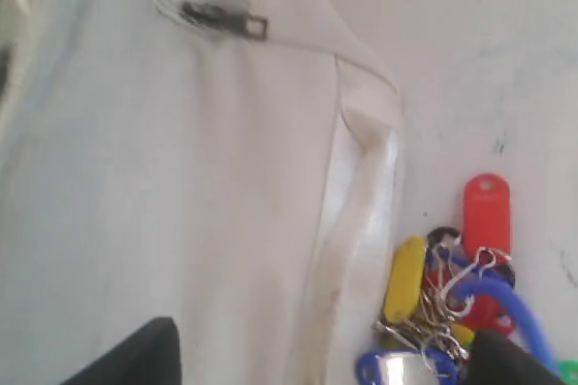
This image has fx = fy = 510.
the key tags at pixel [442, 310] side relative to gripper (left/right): Right
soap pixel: No soap in view
